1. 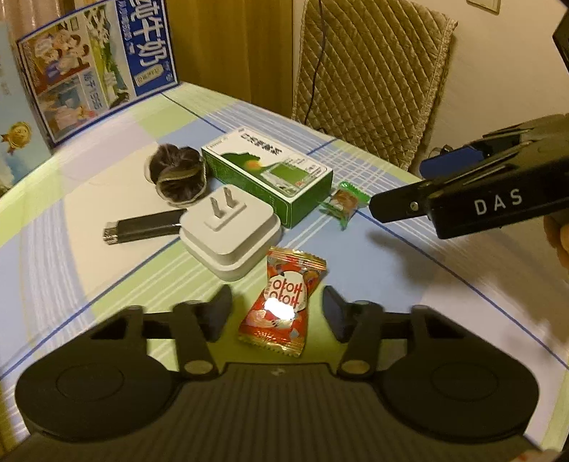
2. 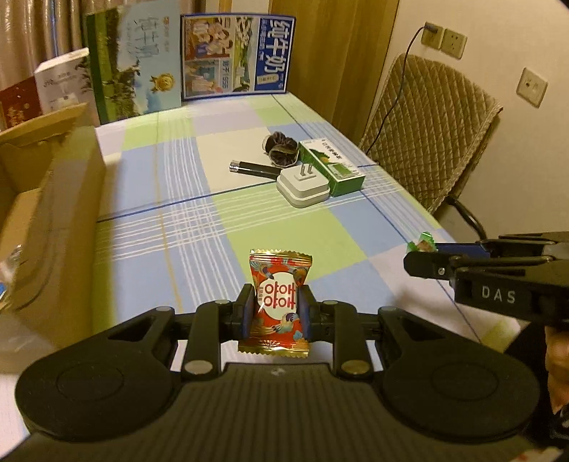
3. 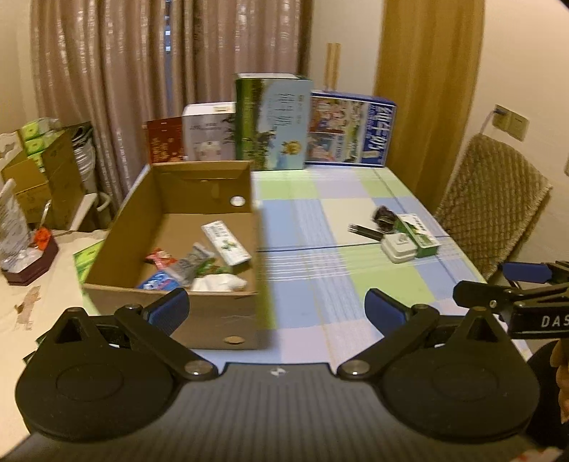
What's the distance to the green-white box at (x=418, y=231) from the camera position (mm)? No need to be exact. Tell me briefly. Estimated at 545 millimetres.
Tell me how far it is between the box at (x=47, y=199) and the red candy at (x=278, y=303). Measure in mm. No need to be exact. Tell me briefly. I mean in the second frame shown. Roughly 210 millimetres.
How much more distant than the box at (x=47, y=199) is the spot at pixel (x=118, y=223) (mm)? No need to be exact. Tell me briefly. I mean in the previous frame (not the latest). 148 millimetres farther.
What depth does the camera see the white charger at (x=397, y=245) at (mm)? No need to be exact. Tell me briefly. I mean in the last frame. 509 millimetres from the camera.
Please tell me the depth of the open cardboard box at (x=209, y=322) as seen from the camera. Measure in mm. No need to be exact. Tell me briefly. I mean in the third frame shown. Maybe 294 millimetres.
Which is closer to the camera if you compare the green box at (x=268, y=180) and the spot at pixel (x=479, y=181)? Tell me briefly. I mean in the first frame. The spot at pixel (x=479, y=181) is nearer the lens.
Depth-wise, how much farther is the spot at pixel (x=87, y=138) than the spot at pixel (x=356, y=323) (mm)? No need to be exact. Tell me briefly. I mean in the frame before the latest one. It's 192 millimetres farther away.
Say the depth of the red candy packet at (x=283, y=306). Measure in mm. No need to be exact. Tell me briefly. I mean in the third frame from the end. Around 158 millimetres.
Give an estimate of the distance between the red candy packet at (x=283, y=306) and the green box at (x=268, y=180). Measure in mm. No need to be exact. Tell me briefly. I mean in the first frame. Close to 100 millimetres.
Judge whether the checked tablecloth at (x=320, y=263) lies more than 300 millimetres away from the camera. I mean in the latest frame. Yes
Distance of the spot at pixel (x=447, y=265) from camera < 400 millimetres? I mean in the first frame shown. Yes
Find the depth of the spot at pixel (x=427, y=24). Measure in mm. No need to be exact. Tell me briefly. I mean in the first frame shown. About 398 millimetres from the camera.
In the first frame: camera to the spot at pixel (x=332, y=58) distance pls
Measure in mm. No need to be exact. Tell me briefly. Its depth is about 620 millimetres.
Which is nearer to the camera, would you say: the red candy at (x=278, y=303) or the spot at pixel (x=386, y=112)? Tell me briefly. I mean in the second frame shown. The red candy at (x=278, y=303), it seems.
